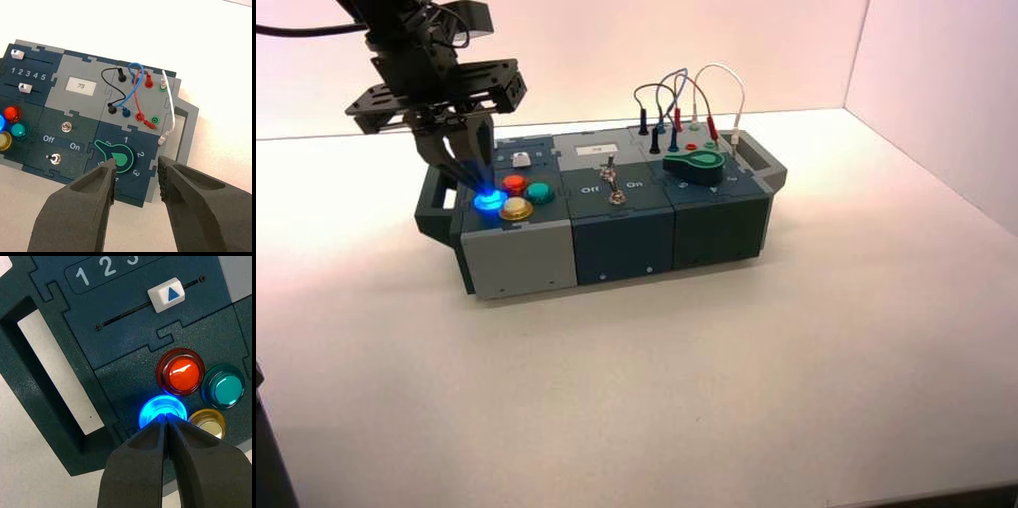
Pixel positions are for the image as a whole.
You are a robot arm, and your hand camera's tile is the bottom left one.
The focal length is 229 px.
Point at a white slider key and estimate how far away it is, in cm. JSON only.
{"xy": [166, 294], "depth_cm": 12.3}
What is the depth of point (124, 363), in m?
0.141
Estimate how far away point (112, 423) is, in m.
0.149
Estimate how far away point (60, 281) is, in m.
0.123
